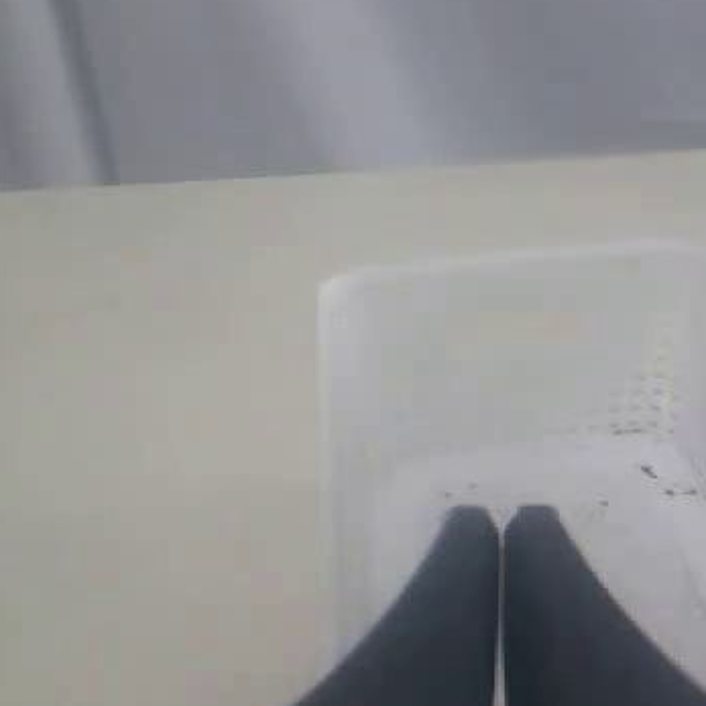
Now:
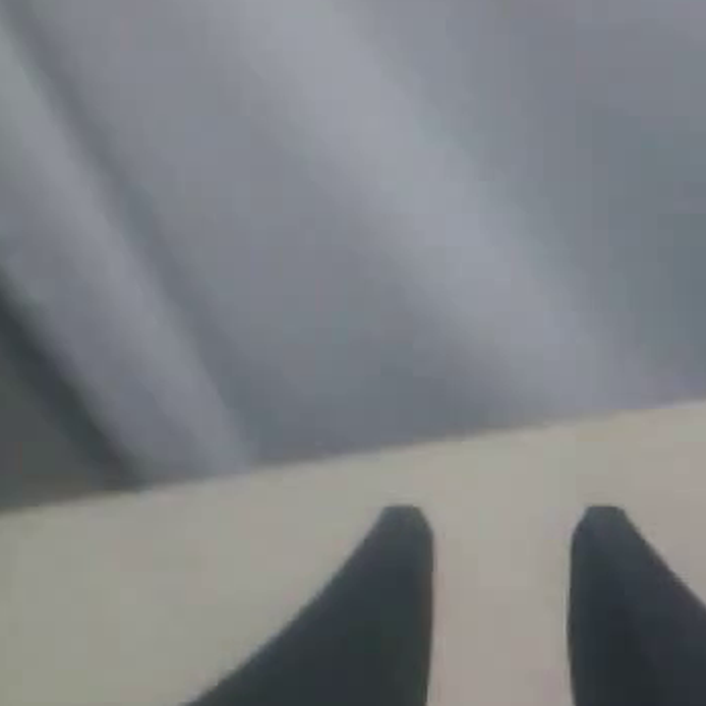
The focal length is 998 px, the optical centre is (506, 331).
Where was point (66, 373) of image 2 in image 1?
out of view
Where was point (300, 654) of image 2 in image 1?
on the gripper
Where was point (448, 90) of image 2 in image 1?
out of view
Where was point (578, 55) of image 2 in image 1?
out of view
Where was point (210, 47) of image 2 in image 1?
out of view
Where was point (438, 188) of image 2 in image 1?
out of view
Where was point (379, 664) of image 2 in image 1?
on the gripper
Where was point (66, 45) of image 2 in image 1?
out of view
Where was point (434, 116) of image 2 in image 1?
out of view
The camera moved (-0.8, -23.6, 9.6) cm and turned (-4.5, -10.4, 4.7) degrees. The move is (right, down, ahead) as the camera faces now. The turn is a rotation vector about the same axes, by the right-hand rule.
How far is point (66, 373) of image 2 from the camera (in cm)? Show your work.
Same point in image 1: out of view, so can't triangulate
Depth ≈ 64.7 cm
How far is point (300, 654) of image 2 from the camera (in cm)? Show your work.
Same point in image 1: it moves with the camera, so can't triangulate
Depth ≈ 8.1 cm
